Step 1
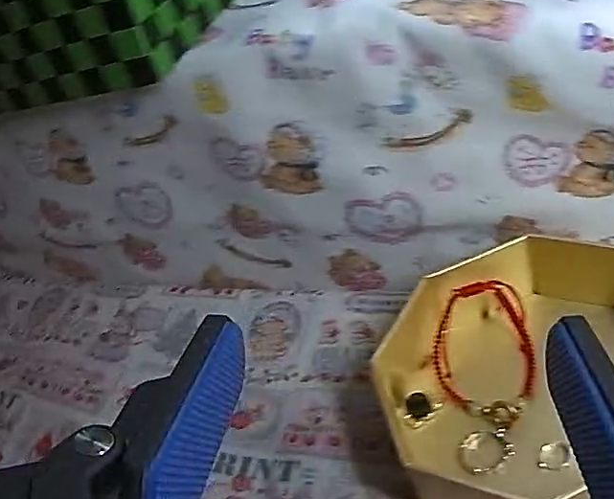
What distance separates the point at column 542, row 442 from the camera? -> 208mm.
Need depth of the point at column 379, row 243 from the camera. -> 279mm.
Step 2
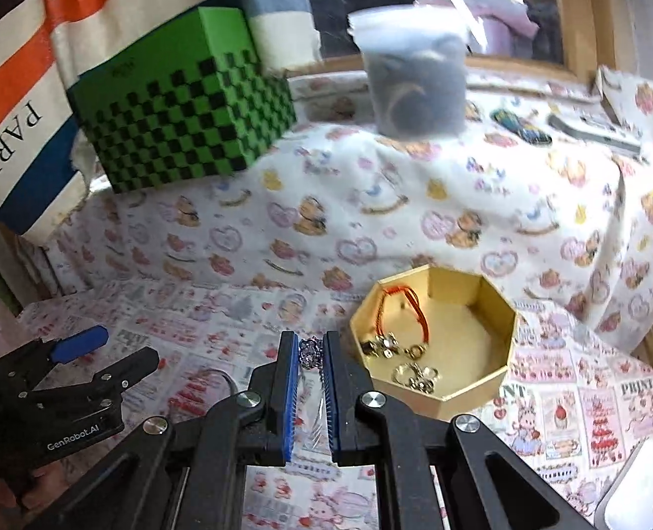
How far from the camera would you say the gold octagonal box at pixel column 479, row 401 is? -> 172mm.
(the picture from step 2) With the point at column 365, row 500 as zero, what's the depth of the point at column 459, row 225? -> 85mm.
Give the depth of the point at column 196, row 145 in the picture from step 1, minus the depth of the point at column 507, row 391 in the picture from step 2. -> 89mm.
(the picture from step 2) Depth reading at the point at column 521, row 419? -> 161mm.
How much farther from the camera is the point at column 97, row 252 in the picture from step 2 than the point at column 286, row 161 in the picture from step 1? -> 109mm.
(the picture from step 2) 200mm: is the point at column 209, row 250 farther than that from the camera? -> Yes.
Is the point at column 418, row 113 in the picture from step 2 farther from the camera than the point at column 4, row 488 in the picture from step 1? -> Yes.
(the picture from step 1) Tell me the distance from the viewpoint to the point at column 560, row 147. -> 218mm.
